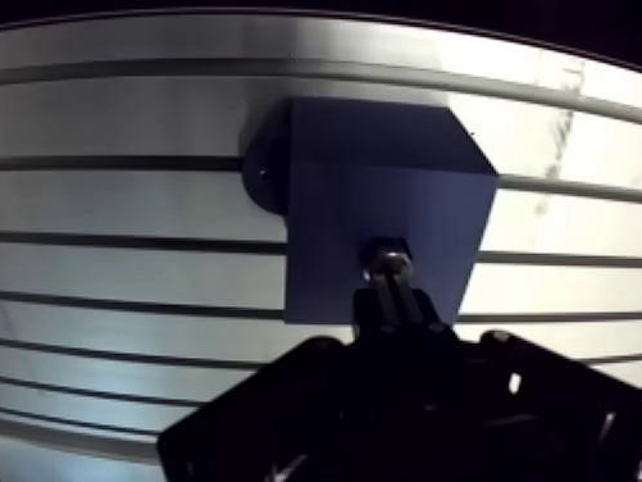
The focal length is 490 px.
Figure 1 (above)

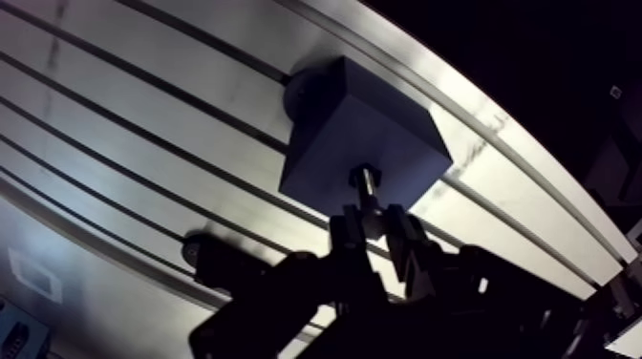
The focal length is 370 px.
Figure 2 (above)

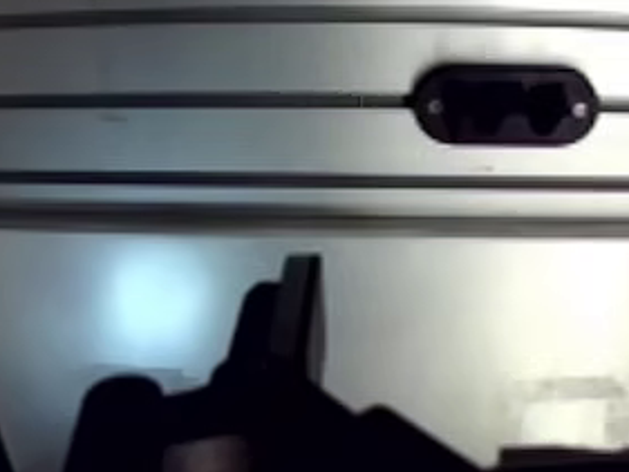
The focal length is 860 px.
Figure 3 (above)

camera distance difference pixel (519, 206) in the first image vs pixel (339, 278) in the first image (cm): 6.7
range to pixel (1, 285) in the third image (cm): 54.6
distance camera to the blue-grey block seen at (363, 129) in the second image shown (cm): 18.7
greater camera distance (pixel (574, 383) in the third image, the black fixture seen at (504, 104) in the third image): pixel (574, 383) in the third image
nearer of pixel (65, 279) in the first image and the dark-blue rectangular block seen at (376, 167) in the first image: dark-blue rectangular block seen at (376, 167) in the first image
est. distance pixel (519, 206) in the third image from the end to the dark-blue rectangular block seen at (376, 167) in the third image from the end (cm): 13.0
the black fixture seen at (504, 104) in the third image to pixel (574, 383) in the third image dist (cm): 20.9
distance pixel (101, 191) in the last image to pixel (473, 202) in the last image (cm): 22.7
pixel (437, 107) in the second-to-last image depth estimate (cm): 25.1
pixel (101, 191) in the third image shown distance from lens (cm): 52.2
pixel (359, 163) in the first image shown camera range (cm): 16.5
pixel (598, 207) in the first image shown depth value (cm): 25.8
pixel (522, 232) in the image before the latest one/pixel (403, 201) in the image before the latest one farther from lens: pixel (522, 232) in the image before the latest one
